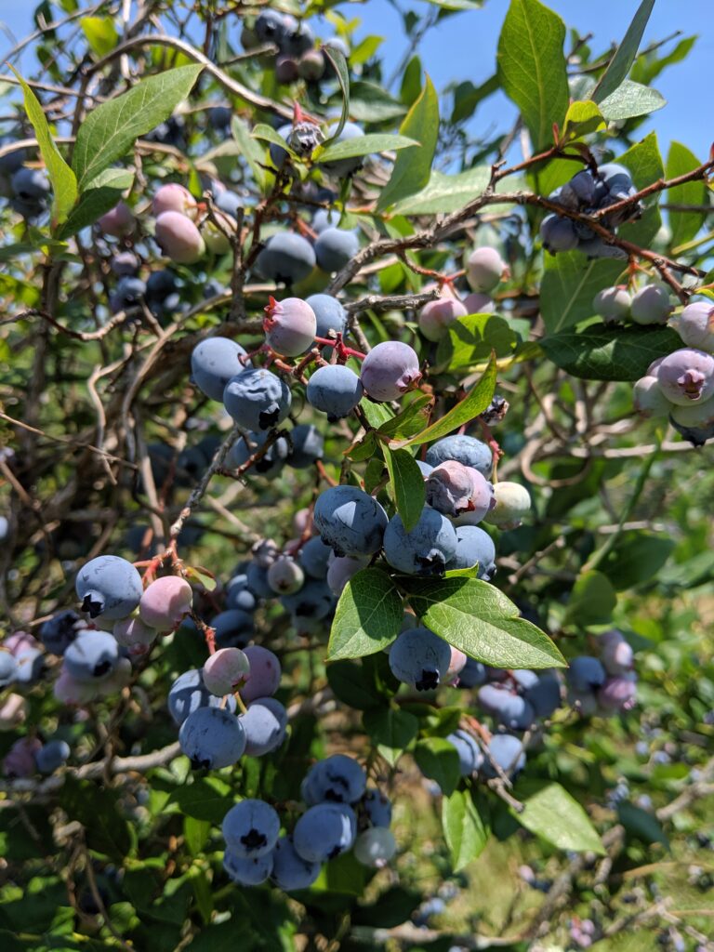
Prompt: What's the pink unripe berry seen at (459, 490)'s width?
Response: 1.4 centimeters

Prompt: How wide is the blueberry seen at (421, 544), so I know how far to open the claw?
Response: 1.4 centimeters

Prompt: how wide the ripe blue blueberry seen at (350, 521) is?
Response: 1.5 centimeters

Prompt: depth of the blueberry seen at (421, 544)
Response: 14.9 centimeters

